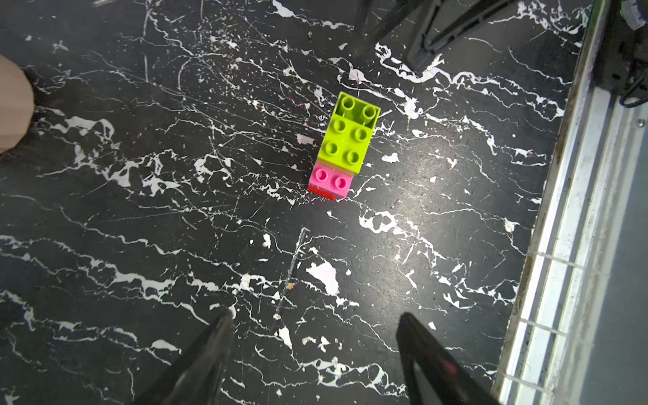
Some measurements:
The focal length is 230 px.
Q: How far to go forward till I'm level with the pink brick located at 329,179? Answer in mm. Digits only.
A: 100
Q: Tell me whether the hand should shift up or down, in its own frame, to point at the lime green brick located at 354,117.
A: up
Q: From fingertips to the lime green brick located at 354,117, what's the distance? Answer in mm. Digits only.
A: 131
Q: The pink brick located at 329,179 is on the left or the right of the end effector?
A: right
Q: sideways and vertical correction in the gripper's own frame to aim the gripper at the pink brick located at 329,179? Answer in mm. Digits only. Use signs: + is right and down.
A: [10, -21]
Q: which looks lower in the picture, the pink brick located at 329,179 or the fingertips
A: the fingertips
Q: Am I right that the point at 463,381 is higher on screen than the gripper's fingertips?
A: no
